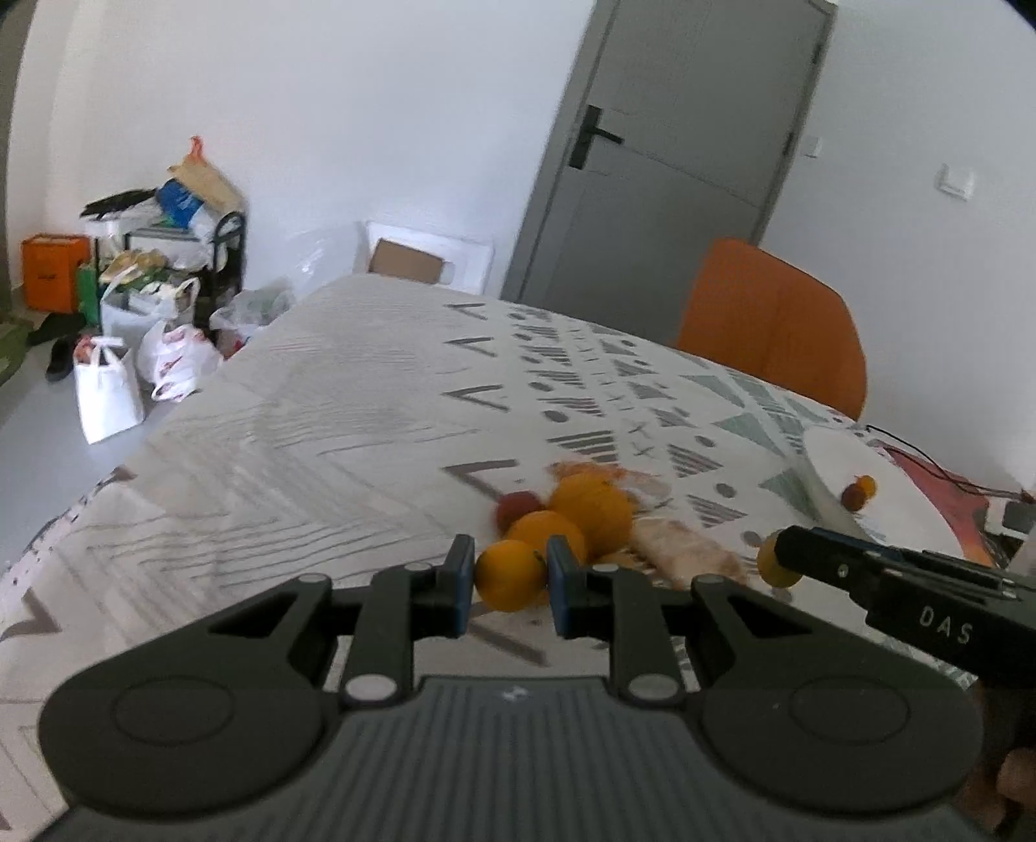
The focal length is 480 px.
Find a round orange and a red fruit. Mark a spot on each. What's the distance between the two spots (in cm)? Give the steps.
Round orange: pixel (599, 507), depth ≈ 22.0 cm
Red fruit: pixel (516, 504), depth ≈ 22.7 cm
Offset across the image ≈ 3.8 cm
Depth offset = 22.7 - 22.0 = 0.7 cm
Straight-line distance = √(offset across the image² + depth offset²) = √(3.8² + 0.7²) = 3.9 cm
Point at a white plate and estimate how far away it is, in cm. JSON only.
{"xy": [900, 515], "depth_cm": 35.3}
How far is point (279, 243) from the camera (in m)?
1.532
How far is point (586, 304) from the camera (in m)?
1.751
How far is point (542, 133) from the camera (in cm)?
141.2
